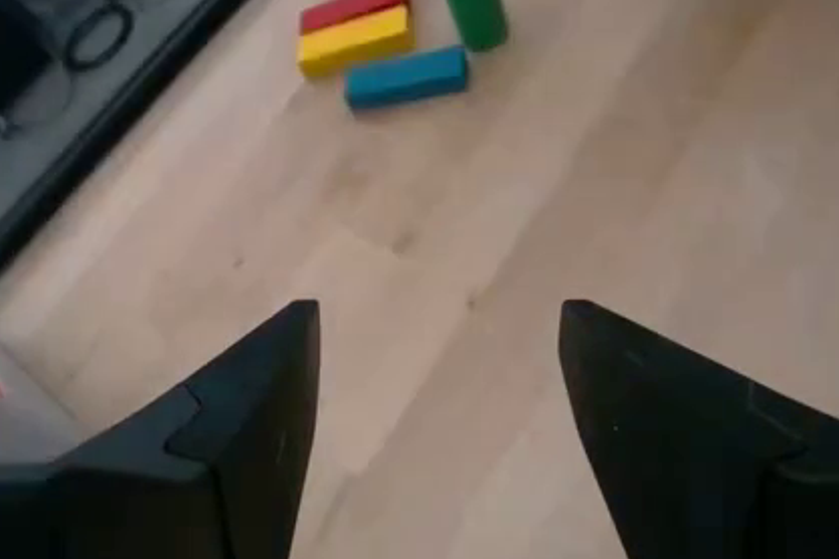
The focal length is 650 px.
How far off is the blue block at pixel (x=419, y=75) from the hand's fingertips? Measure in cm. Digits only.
28.5
